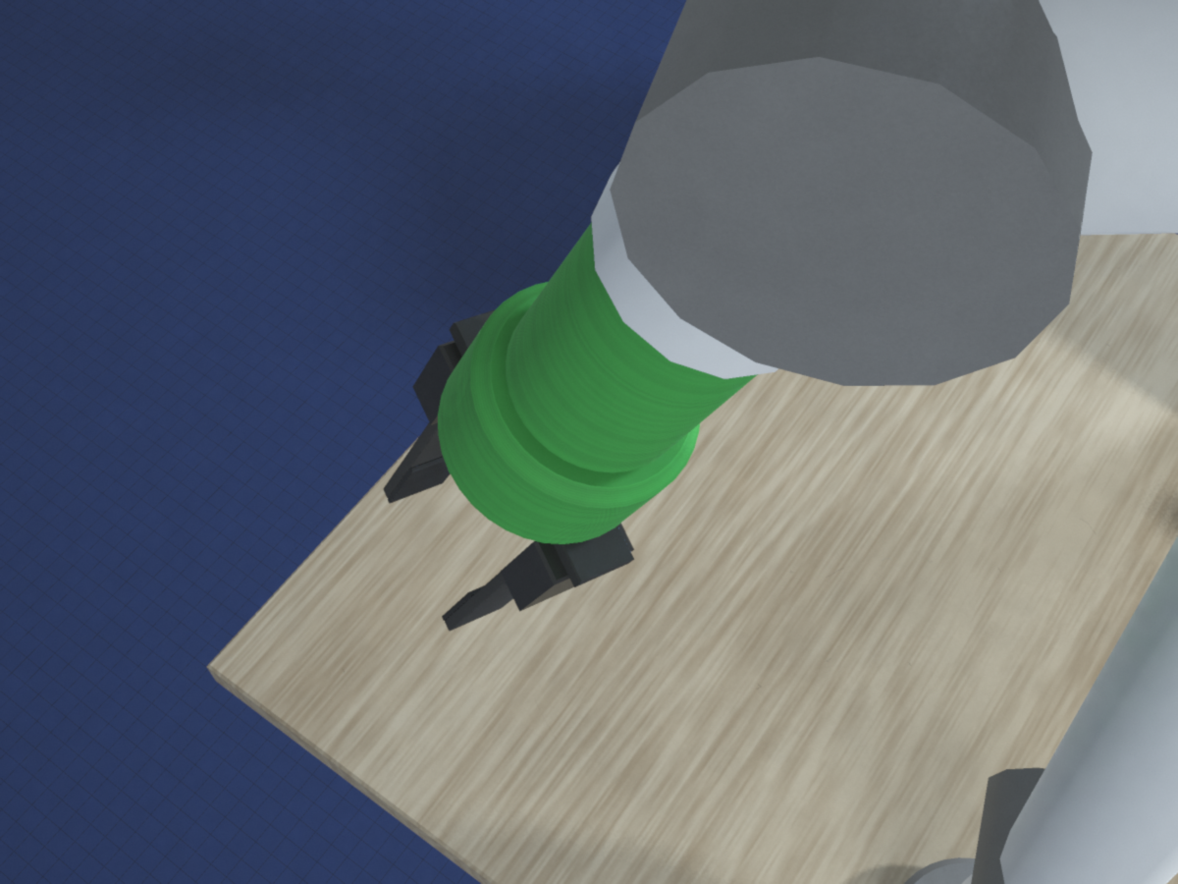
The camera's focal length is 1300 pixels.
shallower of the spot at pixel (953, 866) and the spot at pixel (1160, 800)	The spot at pixel (1160, 800)
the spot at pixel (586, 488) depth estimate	0.35 m
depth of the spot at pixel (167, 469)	1.95 m
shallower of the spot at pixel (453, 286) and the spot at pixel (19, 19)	The spot at pixel (453, 286)
